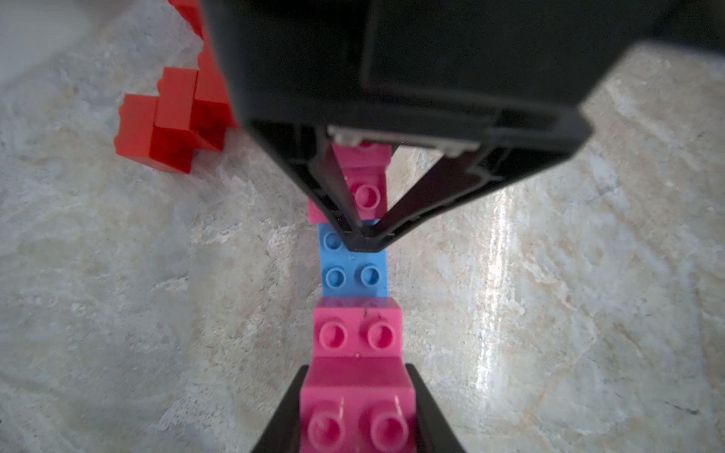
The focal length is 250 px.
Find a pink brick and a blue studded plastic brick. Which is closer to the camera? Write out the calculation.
Pink brick: pixel (356, 393), depth ≈ 7.0 cm
Blue studded plastic brick: pixel (353, 271), depth ≈ 11.2 cm
Compare the depths: 7.0 < 11.2
Closer: pink brick
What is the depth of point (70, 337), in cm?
16.3
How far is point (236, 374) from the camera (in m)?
0.158
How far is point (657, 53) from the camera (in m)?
0.158
